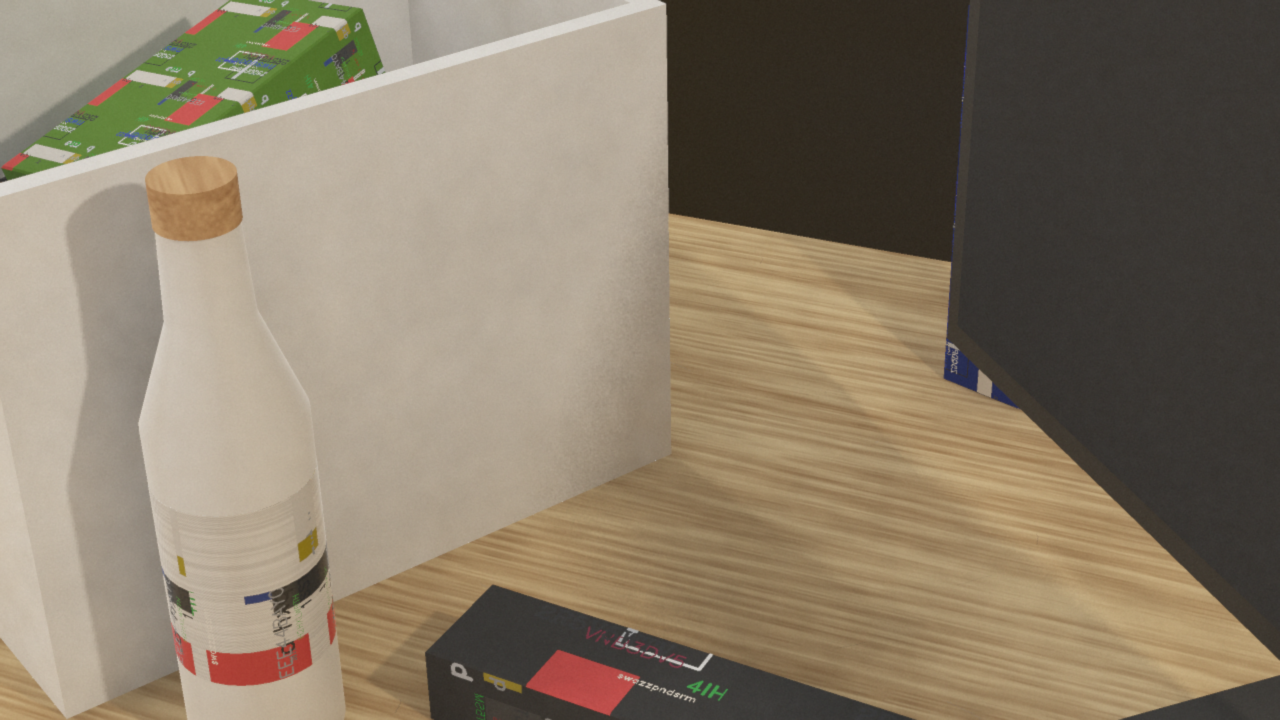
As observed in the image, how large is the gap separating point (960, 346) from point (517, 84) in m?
0.223

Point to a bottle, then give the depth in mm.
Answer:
(233, 472), 693 mm

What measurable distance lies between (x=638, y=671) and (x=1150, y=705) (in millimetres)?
201

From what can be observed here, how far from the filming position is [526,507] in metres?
0.897

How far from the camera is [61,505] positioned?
0.746 m

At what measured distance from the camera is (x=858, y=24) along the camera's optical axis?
137.3 cm

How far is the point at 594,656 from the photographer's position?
759 mm

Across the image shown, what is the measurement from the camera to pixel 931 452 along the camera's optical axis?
93.9 cm

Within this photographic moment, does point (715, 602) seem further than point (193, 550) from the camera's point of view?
Yes

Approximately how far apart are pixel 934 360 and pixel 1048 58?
11.22 inches

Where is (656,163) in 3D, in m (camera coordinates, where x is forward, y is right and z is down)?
(0.864, 0.007, -0.084)

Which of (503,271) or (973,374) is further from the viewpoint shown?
(973,374)

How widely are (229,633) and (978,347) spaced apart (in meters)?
0.332

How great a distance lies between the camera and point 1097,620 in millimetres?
828

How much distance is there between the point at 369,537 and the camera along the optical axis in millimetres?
846

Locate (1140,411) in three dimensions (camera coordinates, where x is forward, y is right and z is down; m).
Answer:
(0.737, 0.182, 0.019)

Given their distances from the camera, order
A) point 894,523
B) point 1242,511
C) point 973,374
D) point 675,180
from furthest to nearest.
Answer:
point 675,180
point 973,374
point 894,523
point 1242,511

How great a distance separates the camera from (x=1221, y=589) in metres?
0.709
